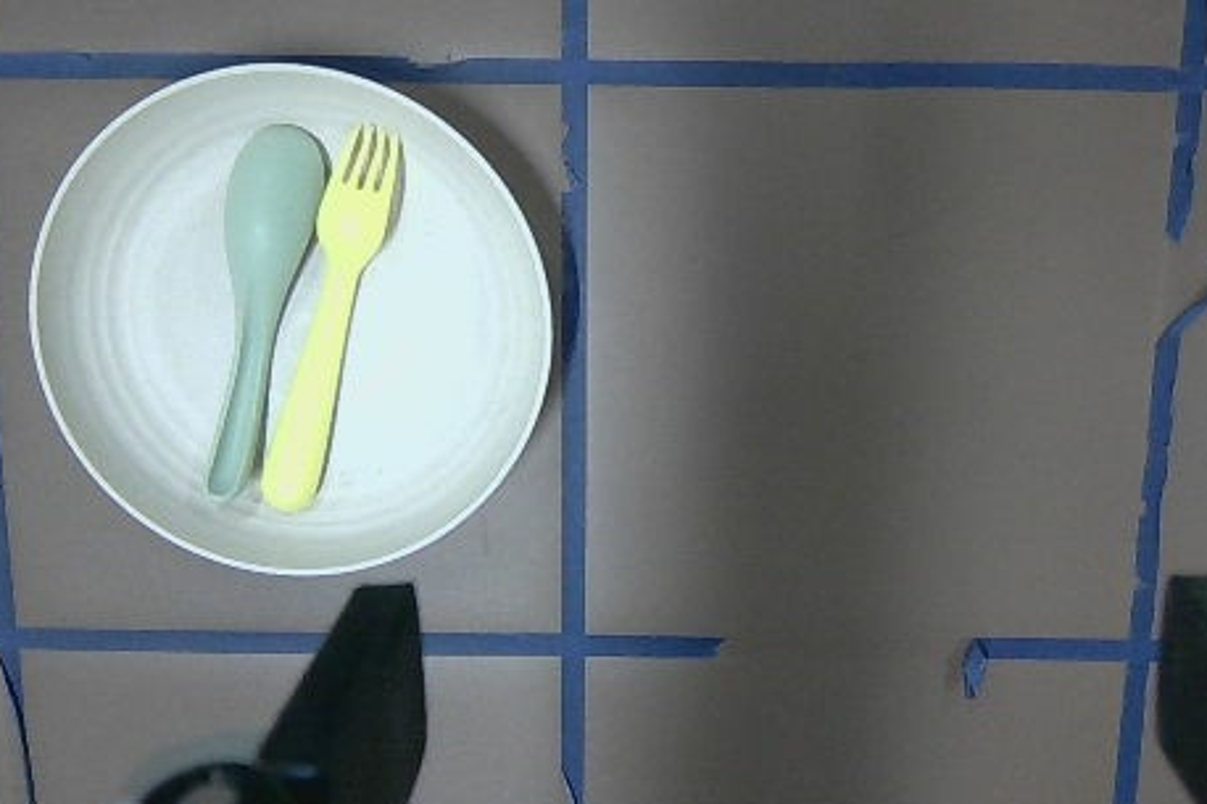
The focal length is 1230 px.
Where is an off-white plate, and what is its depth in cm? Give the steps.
Pixel: (130, 304)
Edge pixels: (30, 318), (549, 318)
Size in pixels = 549 - 30 = 519 px
Physical size ~ 19.6 cm
Depth = focal length * physical size / size in pixels = 1230 * 19.6 / 519 = 46.5 cm
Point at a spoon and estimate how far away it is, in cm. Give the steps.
Pixel: (275, 183)
Edge pixels: (208, 482), (289, 125)
Size in pixels = sqrt((289 - 208)**2 + (482 - 125)**2) = 366 px
Physical size ~ 14.7 cm
Depth = focal length * physical size / size in pixels = 1230 * 14.7 / 366 = 49.4 cm
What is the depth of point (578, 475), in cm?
50.7
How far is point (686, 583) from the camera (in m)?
0.515
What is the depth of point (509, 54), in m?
0.475
